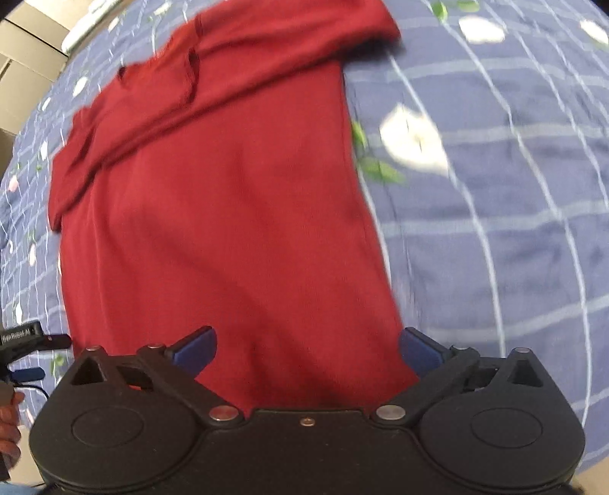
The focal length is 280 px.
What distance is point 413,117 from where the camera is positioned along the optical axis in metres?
0.167

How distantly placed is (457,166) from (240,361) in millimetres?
186

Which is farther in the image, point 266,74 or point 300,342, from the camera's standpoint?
point 266,74

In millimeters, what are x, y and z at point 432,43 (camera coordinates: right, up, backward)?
(104, 184, -166)

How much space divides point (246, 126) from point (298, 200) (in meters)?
0.080

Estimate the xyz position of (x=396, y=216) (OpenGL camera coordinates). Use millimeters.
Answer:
(54, 29, -165)

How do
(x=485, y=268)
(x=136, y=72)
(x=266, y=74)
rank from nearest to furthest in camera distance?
1. (x=485, y=268)
2. (x=266, y=74)
3. (x=136, y=72)

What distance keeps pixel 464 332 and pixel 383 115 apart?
15.1 cm

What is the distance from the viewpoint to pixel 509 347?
13.2cm

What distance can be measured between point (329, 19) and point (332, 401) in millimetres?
298

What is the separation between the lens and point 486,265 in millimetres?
144

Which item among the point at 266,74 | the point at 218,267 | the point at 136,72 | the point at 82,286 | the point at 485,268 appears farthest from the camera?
the point at 136,72

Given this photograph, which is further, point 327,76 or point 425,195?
point 327,76

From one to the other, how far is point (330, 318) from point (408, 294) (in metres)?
0.047

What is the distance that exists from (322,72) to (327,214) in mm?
122

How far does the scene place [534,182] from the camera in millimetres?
139

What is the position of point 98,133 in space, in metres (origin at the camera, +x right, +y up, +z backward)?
(-0.266, 0.165, -0.259)

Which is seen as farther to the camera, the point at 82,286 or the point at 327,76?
the point at 82,286

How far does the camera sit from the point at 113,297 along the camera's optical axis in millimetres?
208

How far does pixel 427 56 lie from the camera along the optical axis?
16.7 cm

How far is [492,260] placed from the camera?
14.3cm

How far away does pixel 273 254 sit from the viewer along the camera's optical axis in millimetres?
163

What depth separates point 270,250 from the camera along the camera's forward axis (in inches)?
6.50
